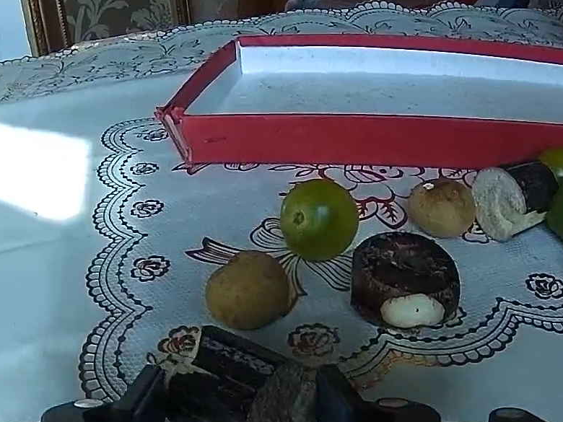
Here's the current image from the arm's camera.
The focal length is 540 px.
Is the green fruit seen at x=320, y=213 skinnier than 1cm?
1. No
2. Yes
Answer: 1
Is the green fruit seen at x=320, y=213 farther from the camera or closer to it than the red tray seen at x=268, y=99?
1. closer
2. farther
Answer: 1
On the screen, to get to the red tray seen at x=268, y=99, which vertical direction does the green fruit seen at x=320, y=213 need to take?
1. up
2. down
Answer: 1
